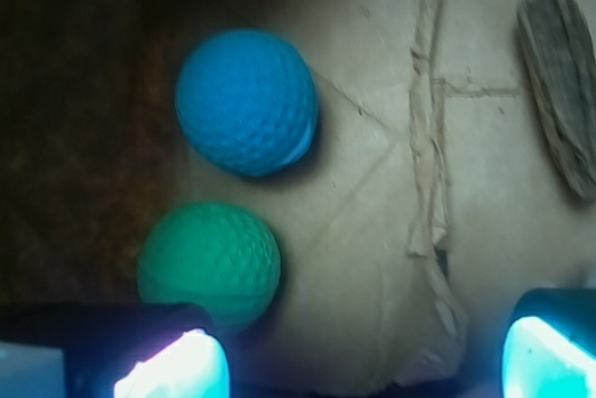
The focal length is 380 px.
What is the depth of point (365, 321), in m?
0.118
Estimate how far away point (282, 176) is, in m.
0.128
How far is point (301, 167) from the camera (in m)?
0.127
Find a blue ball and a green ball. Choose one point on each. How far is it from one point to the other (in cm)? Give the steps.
Blue ball: at (244, 100), depth ≈ 9.6 cm
Green ball: at (209, 262), depth ≈ 9.9 cm
Offset across the image ≈ 4.3 cm
Depth offset = 9.9 − 9.6 = 0.3 cm
Straight-line distance = √(offset across the image² + depth offset²) = √(4.3² + 0.3²) = 4.3 cm
